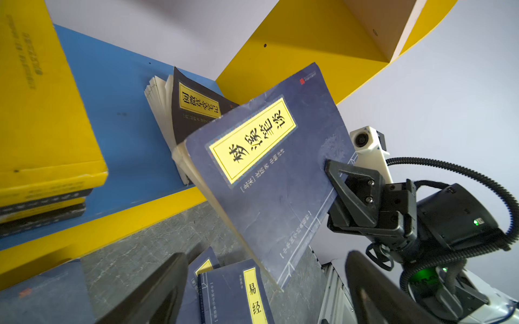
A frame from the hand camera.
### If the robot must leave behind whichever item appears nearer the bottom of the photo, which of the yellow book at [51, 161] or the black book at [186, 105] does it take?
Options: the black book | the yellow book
the black book

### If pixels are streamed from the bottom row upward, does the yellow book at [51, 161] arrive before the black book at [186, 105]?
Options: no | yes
yes

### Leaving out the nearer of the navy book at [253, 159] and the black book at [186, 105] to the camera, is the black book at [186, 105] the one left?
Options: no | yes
yes

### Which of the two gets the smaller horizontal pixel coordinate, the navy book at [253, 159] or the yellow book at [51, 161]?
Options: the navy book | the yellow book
the yellow book

